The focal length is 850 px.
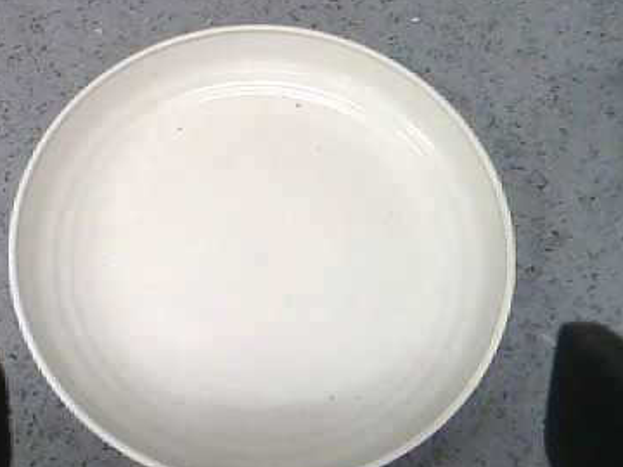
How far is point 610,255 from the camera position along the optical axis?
0.372 meters

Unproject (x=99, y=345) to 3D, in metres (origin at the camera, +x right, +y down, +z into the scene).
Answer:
(-0.079, 0.042, 0.323)

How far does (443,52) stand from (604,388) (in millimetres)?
322

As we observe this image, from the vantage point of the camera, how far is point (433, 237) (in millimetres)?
355

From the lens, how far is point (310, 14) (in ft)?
1.353

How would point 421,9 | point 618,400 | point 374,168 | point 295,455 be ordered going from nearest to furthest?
1. point 618,400
2. point 295,455
3. point 374,168
4. point 421,9

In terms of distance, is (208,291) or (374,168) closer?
(208,291)

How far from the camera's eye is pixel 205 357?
0.328 m

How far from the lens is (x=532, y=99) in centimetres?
40.3

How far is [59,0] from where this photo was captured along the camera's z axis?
15.91 inches

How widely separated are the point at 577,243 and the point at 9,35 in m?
0.272

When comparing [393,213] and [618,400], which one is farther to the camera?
[393,213]

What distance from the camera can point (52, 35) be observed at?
39.5cm

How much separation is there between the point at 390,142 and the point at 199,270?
9.9 centimetres

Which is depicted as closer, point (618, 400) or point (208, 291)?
point (618, 400)

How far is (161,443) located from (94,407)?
1.06 inches

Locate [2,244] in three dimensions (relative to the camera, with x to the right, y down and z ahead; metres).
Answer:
(-0.126, 0.005, 0.350)

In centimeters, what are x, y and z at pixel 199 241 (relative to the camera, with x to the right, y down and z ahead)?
(-4.5, 0.3, 34.7)

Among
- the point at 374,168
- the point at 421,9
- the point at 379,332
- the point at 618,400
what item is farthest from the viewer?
the point at 421,9

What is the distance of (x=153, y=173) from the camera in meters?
0.357

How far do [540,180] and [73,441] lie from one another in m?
0.222

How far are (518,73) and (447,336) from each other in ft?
0.473

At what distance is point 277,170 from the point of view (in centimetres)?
36.4
